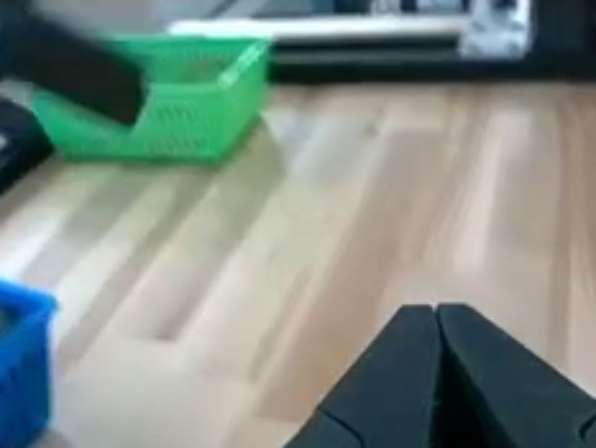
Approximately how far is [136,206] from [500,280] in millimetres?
237

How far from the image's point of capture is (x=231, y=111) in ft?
1.83

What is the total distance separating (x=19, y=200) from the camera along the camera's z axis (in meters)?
0.55

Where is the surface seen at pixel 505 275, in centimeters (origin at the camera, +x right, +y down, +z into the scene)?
(10.3, 2.5, 40.6)

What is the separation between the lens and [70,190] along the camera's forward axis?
1.823ft

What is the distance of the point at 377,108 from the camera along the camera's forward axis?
615mm

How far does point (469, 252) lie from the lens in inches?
16.90

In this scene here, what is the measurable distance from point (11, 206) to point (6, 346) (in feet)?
0.80

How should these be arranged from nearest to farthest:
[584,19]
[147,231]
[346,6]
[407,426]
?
[407,426], [147,231], [584,19], [346,6]

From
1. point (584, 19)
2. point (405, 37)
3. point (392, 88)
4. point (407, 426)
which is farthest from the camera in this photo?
point (405, 37)

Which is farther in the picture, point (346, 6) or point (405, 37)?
point (346, 6)

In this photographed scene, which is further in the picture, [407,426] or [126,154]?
[126,154]

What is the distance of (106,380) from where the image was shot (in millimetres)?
377

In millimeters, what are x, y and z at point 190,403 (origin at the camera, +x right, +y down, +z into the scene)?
(-45, 75, 357)

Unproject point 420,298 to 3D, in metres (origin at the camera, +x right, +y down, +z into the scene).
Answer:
(0.060, 0.036, 0.399)

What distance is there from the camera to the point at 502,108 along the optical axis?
0.59 meters

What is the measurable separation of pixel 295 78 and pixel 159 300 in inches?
12.04

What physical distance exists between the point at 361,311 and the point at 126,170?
24.2 centimetres

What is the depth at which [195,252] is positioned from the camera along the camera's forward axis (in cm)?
46.7

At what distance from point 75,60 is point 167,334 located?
0.590 ft

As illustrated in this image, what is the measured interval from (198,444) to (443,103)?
354mm

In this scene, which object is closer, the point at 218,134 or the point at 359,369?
the point at 359,369

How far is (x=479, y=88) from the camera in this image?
625 mm
